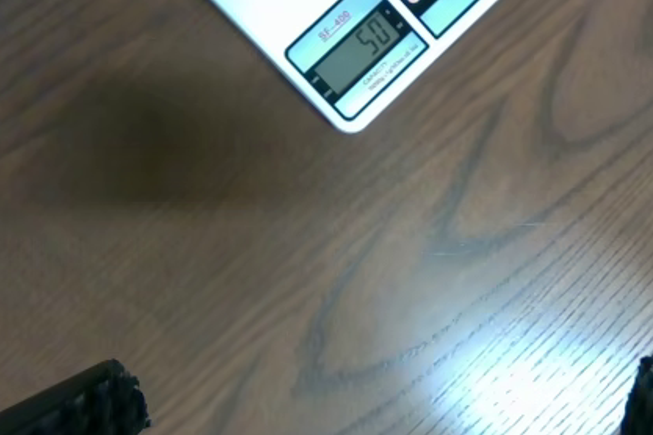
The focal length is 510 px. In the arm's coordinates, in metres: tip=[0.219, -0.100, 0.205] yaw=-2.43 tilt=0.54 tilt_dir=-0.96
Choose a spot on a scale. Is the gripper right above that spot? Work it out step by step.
Scale: at (354, 7)
Where the gripper would land: (365, 304)
Error right in the picture ≈ -0.009 m
Error up in the picture ≈ 0.174 m
Picture right, in the arm's axes = (cos(yaw), sin(yaw)) = (cos(-2.43), sin(-2.43)) = (-0.757, -0.653)
Picture up, in the arm's axes = (-sin(yaw), cos(yaw)) = (0.653, -0.757)
Move = error right * picture right + error up * picture up = -0.009 * (-0.757, -0.653) + 0.174 * (0.653, -0.757) = (0.120, -0.126) m
Goal = tip + move = (0.219, -0.100) + (0.120, -0.126) = (0.339, -0.226) m
Length of the move = sqrt(0.120^2 + (-0.126)^2) = 0.174 m
Lined up (within 0.02 m)? 0.174 >= 0.02, so no
